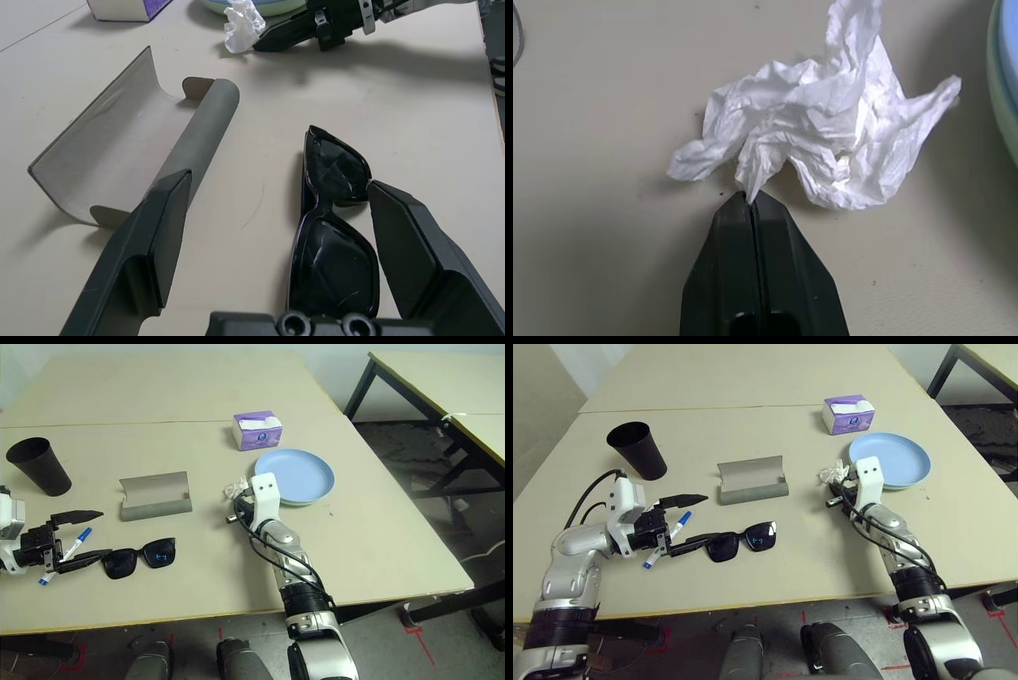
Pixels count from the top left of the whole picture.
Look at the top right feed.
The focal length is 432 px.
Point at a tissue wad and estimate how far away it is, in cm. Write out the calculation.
Location: (829, 136)
Opposite edges: (764, 64), (876, 205)
Apparent size = √((876 − 764)² + (205 − 64)²) = 180 px
Physical size ≈ 4.9 cm
Depth = focal length × physical size / apparent size = 432 × 4.9 / 180 = 11.8 cm
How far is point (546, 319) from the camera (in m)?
0.113
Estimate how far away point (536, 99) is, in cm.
15.9
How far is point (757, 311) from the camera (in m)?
0.081
